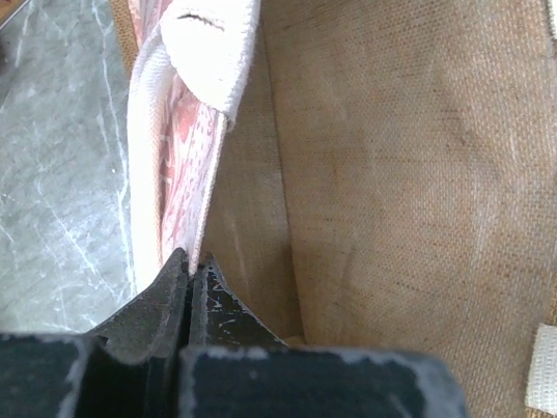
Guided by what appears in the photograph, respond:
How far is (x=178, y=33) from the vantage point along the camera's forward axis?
11.5cm

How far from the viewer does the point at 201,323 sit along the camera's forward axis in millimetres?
85

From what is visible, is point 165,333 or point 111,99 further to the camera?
point 111,99

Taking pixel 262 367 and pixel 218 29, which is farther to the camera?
pixel 218 29

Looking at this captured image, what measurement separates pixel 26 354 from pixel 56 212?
1.297 ft

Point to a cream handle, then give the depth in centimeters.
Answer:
(213, 38), 11.2 centimeters

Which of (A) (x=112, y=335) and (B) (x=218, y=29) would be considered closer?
(A) (x=112, y=335)

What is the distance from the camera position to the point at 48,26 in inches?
14.59

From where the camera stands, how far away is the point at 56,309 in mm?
387

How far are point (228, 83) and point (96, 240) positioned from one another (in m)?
0.322

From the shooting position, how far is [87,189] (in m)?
0.385

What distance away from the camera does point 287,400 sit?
0.032m

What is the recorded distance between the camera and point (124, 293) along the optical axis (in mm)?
396

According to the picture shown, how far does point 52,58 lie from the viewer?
37.3cm

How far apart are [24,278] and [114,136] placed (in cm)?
15.5

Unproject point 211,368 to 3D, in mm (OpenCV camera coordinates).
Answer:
(-5, 12, 32)

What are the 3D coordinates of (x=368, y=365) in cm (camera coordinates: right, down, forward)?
(0.7, 1.2, 3.4)

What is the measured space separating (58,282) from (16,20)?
0.239 metres
